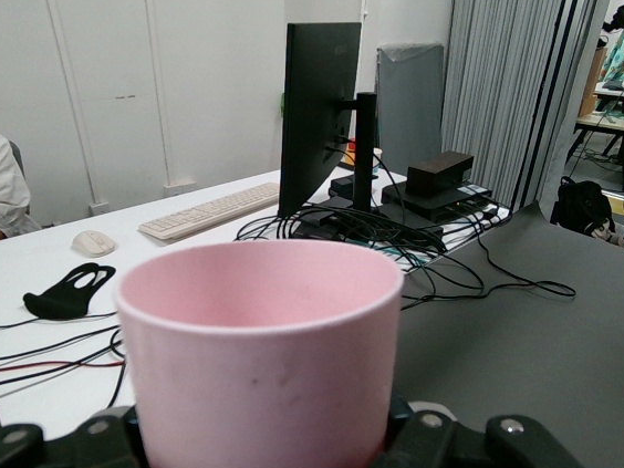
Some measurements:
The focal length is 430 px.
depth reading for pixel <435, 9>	2.2 metres
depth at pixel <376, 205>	1.2 metres
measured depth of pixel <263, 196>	1.2 metres
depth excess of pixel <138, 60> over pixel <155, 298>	1.9 metres
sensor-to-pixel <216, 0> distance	2.1 metres
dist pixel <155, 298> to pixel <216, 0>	2.4 metres
